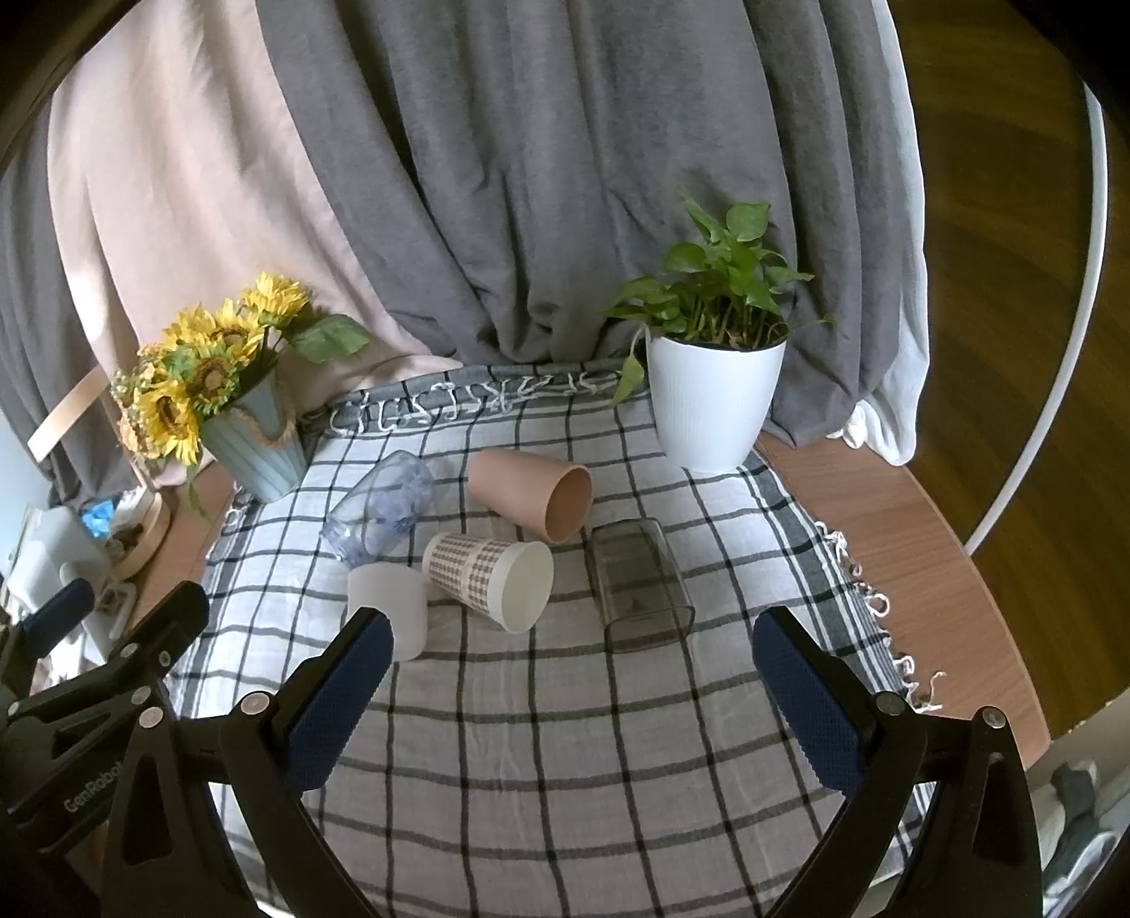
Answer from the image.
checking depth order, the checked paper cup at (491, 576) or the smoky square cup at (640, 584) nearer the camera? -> Going with the checked paper cup.
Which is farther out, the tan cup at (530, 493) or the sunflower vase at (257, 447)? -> Looks like the sunflower vase.
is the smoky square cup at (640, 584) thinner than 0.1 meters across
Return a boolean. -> True
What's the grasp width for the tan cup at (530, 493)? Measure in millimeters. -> Looks like 65 millimeters.
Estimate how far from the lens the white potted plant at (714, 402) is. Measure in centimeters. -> I'd say 37.2 centimeters.
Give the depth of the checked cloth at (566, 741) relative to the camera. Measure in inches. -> Roughly 10.5 inches.
